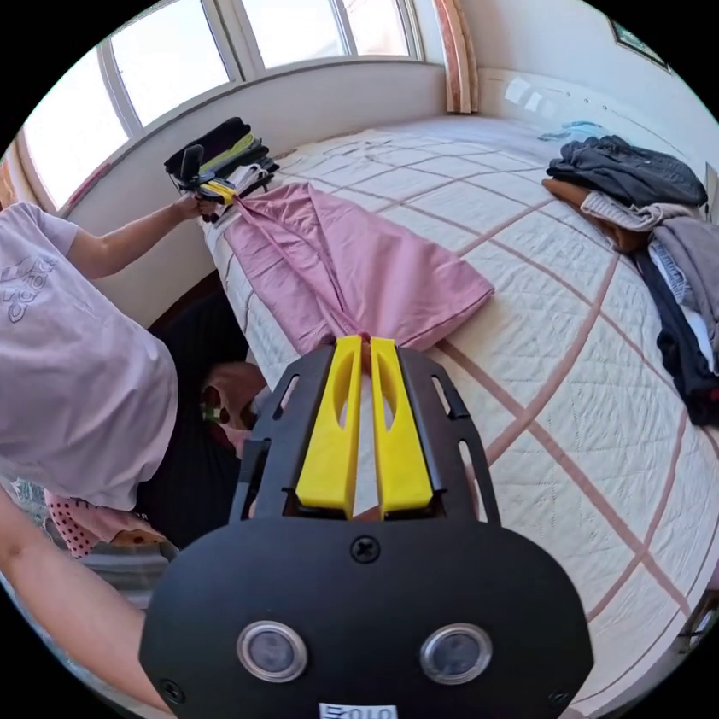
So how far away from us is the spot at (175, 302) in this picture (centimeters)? It's about 143.2 centimeters away.
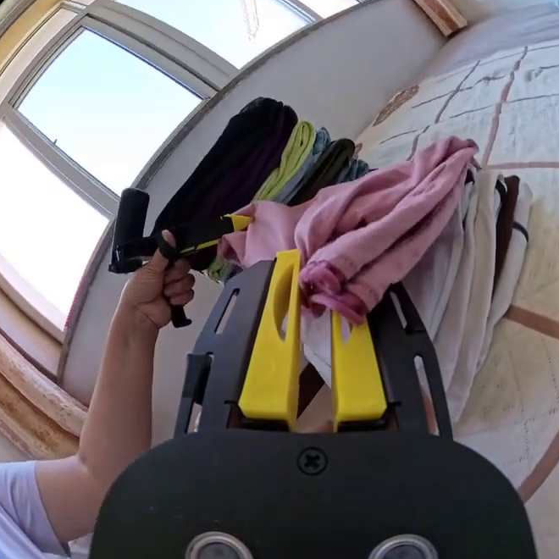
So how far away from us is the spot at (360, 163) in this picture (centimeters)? It's about 46.8 centimeters away.
